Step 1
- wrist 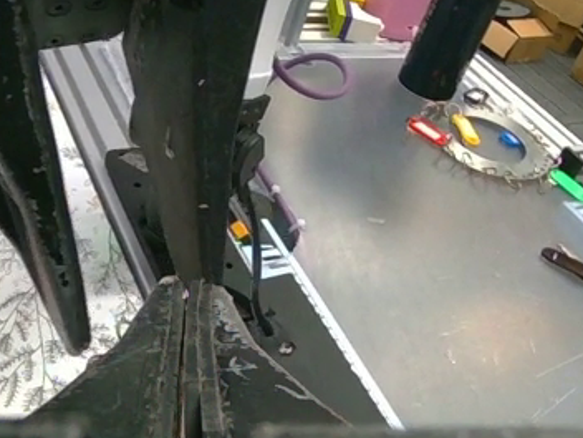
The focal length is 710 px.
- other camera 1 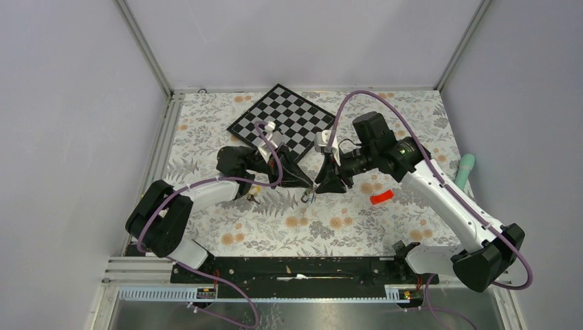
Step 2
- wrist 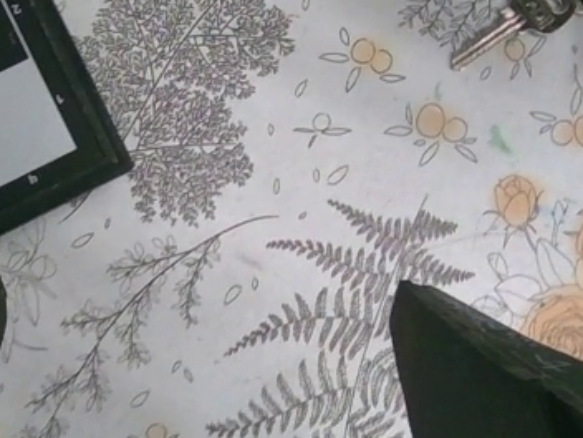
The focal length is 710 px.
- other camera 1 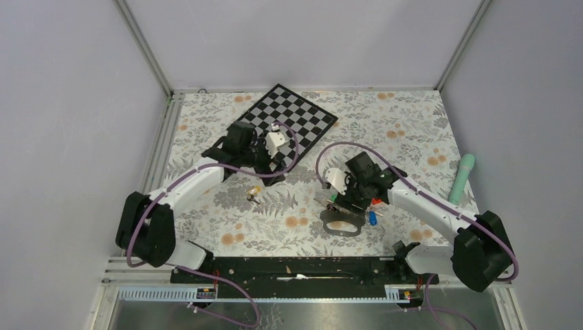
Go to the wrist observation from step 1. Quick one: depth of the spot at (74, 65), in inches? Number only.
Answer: 27.5
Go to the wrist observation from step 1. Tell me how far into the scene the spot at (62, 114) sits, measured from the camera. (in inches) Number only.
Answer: 25.1
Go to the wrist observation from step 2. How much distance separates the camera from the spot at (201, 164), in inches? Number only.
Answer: 10.5
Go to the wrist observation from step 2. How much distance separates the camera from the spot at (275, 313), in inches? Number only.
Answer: 10.6
